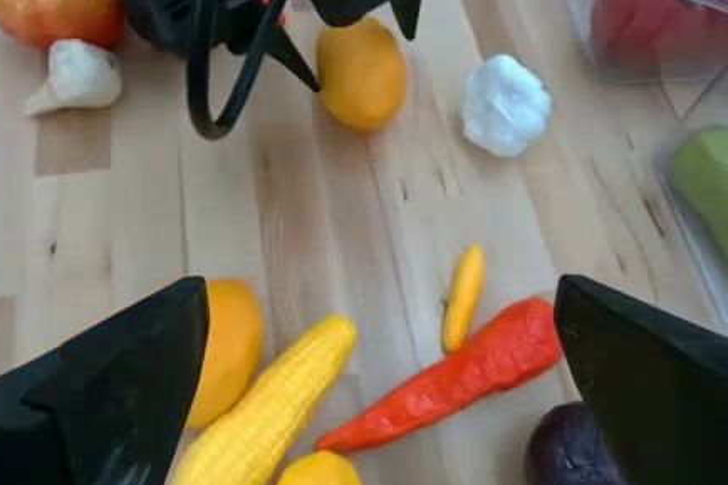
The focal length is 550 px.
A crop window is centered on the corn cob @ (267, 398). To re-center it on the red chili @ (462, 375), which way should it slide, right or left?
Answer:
Right.
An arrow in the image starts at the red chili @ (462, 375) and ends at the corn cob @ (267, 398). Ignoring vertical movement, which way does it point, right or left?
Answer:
Left.
